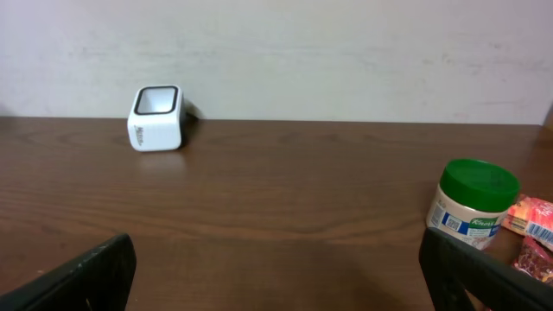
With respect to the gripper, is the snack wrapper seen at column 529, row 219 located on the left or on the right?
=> right
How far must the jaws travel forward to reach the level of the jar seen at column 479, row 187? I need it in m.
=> 0.166
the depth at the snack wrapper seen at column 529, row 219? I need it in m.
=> 0.317
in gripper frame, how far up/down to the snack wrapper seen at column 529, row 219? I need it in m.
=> 0.128 down
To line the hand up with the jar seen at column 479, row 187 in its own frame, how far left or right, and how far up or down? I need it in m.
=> 0.201 right; 0.072 down
